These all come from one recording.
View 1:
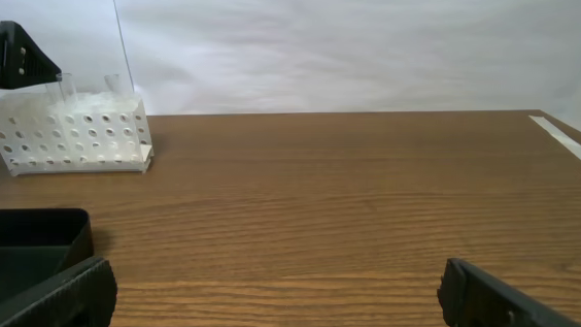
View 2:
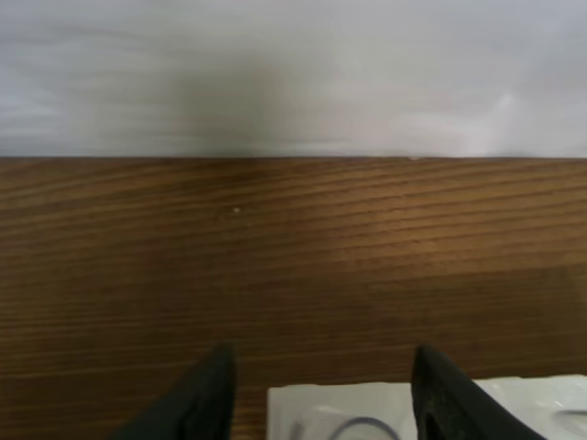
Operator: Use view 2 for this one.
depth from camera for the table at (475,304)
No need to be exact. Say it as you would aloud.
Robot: Nine inches.
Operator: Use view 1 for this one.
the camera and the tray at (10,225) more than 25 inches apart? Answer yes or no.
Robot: No.
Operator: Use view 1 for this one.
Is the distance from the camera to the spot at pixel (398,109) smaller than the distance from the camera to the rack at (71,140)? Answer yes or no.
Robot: No.
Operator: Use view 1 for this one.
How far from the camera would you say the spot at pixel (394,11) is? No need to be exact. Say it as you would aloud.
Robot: Twenty-two inches.
